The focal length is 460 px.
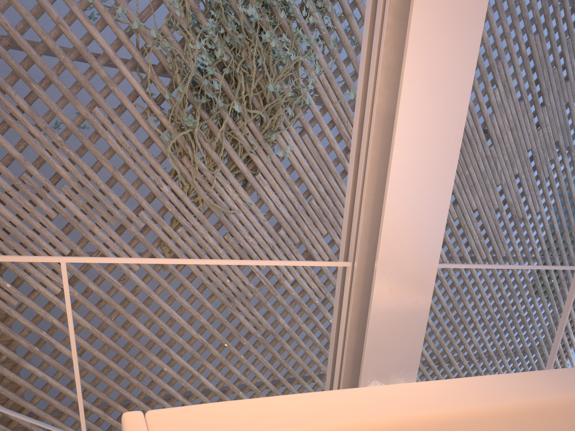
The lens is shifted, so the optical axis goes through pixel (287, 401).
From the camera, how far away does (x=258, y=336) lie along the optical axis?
8.64 ft

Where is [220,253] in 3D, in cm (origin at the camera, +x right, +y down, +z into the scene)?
(-34, -75, 235)

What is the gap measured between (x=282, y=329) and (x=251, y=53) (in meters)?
1.34

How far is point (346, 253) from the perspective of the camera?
1.03 m

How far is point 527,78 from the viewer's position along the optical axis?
2855 millimetres

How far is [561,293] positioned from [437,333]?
4.89 feet

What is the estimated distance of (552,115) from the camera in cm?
304

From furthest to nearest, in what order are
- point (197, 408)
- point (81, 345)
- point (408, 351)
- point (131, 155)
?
1. point (81, 345)
2. point (131, 155)
3. point (408, 351)
4. point (197, 408)

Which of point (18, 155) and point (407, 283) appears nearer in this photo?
point (407, 283)

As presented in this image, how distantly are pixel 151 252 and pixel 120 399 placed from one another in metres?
0.78

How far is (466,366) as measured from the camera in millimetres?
3613

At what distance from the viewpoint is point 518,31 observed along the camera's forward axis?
8.78 ft

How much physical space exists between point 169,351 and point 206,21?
145cm

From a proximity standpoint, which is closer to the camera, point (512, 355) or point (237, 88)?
point (237, 88)

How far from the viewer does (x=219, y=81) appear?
6.73ft

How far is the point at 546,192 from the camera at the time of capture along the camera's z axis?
130 inches

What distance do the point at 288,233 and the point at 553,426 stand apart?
2.05 metres

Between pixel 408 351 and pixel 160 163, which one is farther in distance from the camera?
pixel 160 163

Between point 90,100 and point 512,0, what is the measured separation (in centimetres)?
260

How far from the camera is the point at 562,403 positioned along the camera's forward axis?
709 mm

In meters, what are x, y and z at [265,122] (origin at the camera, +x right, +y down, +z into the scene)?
(-0.10, -1.31, 2.18)

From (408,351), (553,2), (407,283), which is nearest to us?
(407,283)

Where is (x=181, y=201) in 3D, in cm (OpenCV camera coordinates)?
(-50, -95, 219)
